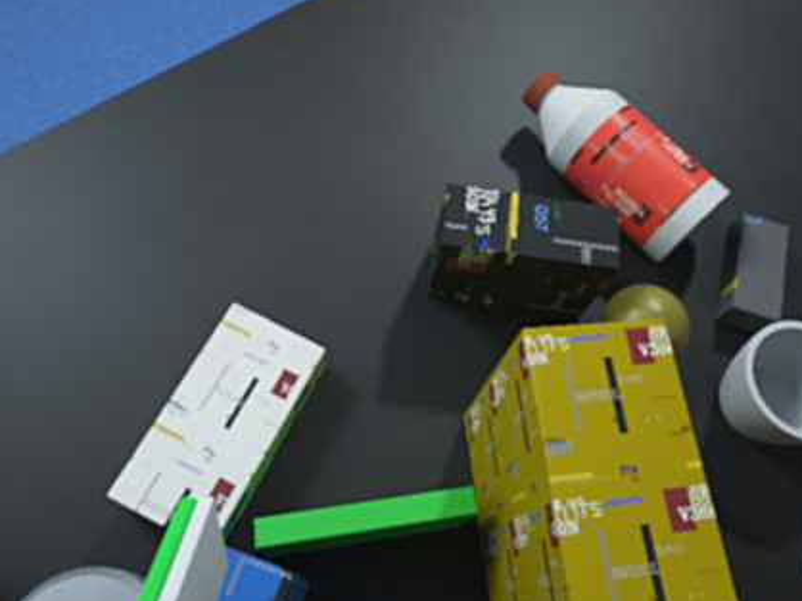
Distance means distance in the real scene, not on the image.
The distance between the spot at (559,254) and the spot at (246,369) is 20cm.
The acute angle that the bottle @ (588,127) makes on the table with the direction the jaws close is 47 deg.
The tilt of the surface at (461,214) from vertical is 90 deg.
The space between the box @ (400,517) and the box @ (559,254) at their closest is 13cm.
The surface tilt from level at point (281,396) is 1 deg.
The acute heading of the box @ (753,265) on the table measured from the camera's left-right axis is 72 deg.
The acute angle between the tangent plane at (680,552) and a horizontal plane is 0 deg.
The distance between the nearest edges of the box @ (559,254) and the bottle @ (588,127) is 3cm.
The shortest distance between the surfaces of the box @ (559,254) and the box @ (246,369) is 8cm.
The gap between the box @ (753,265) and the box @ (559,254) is 10cm.
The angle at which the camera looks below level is 68 deg.
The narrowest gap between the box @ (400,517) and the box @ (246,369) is 2cm.
